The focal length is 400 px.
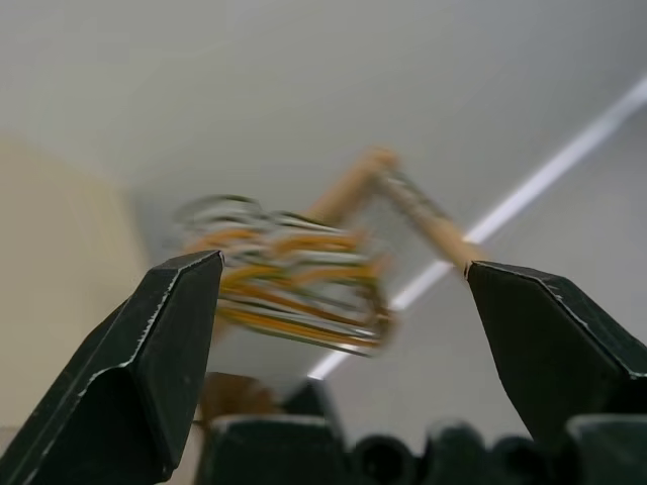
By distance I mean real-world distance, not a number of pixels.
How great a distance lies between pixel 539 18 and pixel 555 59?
0.11 m

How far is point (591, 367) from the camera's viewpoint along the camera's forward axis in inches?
2.48

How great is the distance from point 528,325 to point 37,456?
0.272 ft

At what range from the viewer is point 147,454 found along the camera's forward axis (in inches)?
2.60

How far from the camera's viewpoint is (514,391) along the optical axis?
0.264 ft

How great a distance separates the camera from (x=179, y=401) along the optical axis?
71mm

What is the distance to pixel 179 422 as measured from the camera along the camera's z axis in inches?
2.77

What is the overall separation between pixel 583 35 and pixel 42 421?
3.603 ft

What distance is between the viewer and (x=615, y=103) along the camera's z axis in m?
1.01

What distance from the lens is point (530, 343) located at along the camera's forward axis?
0.08m

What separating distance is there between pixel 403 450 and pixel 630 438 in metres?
0.03

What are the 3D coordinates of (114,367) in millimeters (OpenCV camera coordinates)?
(-30, 18, 58)

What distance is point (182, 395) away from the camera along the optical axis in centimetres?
7.3

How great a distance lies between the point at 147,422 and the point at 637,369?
7.6 centimetres

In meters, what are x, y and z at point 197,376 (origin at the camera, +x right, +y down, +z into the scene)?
(-0.024, 0.028, 0.081)

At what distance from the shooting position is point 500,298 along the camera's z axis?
89 millimetres

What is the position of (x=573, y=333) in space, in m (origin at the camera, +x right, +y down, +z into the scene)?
(0.043, 0.016, 0.067)

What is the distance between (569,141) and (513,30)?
1.245ft
